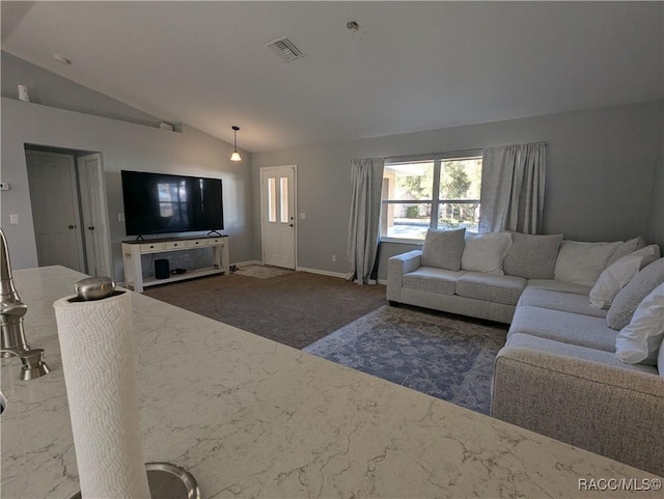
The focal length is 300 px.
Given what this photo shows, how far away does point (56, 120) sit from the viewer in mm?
3857

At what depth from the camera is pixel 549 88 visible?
305 centimetres

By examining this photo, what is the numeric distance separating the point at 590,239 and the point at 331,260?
3.60m

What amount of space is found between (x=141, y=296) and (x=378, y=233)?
12.8ft

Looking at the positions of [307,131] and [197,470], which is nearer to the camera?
[197,470]

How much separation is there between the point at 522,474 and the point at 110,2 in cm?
404

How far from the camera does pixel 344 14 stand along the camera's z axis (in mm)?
2457

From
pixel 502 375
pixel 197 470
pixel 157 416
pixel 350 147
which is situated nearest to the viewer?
pixel 197 470

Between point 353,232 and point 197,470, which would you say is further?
point 353,232

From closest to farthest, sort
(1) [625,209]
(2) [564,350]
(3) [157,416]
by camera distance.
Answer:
(3) [157,416], (2) [564,350], (1) [625,209]

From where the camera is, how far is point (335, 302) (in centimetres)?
398

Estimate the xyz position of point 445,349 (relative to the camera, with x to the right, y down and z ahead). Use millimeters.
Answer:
(1003, 879, 2676)

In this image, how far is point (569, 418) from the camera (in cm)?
107

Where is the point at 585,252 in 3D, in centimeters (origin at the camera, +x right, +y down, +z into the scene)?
(261, 3, 312)

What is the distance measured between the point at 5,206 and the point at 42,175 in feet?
3.62

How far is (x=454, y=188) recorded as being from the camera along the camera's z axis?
168 inches

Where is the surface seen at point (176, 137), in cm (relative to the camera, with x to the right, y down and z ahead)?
(-260, -188, 509)

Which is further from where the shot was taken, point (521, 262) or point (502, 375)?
point (521, 262)

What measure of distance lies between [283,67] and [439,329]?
10.6ft

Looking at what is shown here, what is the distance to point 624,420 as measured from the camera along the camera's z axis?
0.97m

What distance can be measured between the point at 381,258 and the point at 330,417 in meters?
4.41

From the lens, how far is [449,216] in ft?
14.2

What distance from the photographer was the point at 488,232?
12.5 feet
